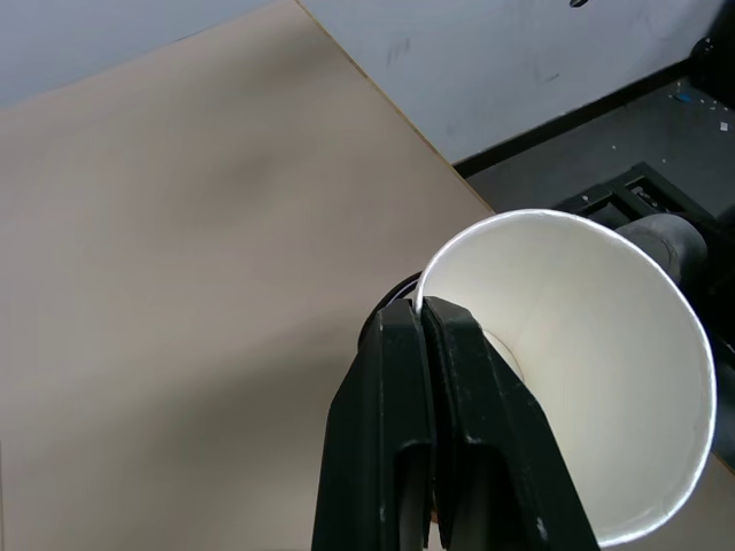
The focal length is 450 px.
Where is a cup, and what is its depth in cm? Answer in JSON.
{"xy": [570, 324], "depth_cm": 13.3}
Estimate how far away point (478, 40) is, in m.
0.950
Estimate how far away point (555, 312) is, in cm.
13.6
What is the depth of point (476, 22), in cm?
91.2
